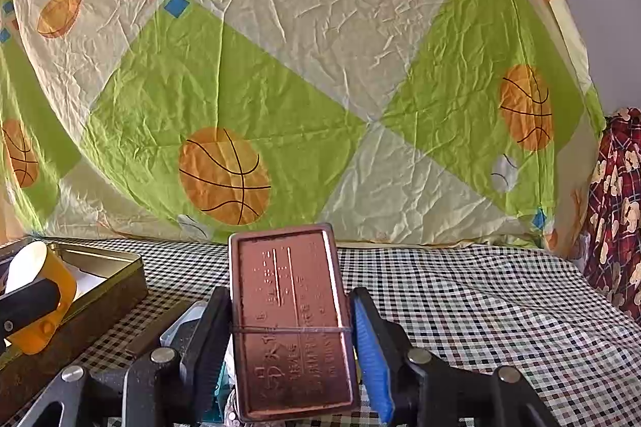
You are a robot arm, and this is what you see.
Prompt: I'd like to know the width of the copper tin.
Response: 4.1cm

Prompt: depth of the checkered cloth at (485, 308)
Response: 30.9cm

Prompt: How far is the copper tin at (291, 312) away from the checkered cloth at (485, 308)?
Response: 31.7cm

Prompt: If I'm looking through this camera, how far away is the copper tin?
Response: 10.7cm

